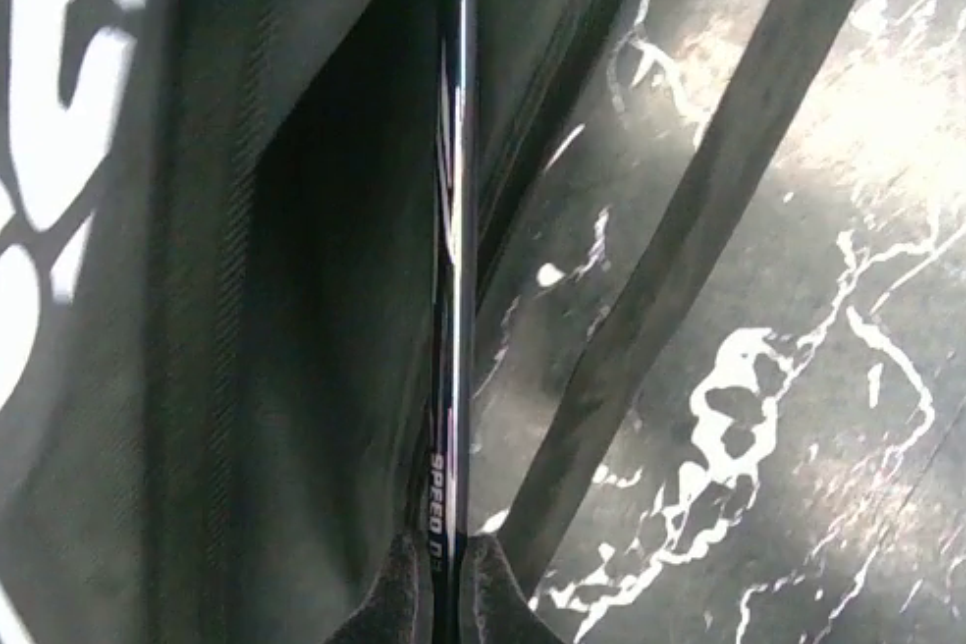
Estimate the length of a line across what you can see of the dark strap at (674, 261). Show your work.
True size ~ 1.7 cm
Edges: (648, 248), (705, 278)
Apparent size = sqrt((705 - 648)**2 + (278 - 248)**2) = 64 px
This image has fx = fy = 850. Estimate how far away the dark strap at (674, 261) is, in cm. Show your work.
Distance = focal length * true size / apparent size = 850 * 1.7 / 64 = 22.6 cm
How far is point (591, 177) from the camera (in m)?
0.223
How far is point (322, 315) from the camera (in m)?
0.245
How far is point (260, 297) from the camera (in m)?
0.241
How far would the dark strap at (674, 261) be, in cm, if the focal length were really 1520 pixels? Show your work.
Distance = focal length * true size / apparent size = 1520 * 1.7 / 64 = 40.4 cm
